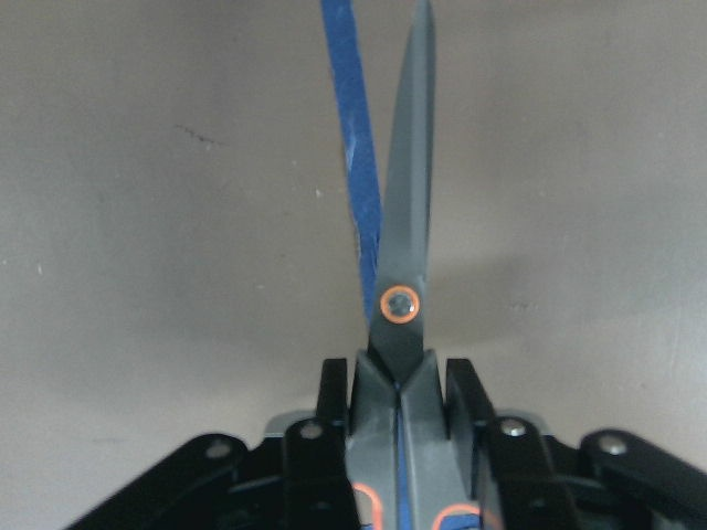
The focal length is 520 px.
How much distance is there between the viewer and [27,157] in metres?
0.174

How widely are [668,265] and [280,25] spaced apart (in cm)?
15.5

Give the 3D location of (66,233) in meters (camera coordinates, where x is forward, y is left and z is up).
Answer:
(0.181, 0.104, 0.011)

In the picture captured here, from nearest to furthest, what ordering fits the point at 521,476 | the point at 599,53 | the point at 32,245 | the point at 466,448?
1. the point at 521,476
2. the point at 466,448
3. the point at 599,53
4. the point at 32,245

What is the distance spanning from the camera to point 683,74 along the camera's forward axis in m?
0.164

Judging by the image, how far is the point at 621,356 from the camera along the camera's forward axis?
0.628ft

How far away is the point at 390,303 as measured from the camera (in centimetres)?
14.1

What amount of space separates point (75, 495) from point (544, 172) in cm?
22.3

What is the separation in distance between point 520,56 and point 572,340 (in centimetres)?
10.1

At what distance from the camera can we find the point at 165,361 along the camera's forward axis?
195mm

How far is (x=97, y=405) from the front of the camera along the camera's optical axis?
200 millimetres

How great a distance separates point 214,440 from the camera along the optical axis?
104 mm

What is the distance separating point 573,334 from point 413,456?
0.087 metres

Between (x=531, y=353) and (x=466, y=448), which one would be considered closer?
(x=466, y=448)

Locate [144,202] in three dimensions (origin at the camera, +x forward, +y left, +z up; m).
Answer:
(0.178, 0.075, 0.021)

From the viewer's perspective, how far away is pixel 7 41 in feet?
0.537

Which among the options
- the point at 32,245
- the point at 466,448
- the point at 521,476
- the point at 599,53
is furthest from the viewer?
the point at 32,245

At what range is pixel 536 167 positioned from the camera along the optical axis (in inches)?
6.79

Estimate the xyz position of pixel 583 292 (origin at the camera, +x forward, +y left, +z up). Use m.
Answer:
(0.185, -0.079, -0.010)

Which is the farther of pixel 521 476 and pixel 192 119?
pixel 192 119

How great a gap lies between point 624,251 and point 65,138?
0.195m

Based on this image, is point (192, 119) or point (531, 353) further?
point (531, 353)

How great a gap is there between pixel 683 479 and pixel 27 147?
0.671 feet
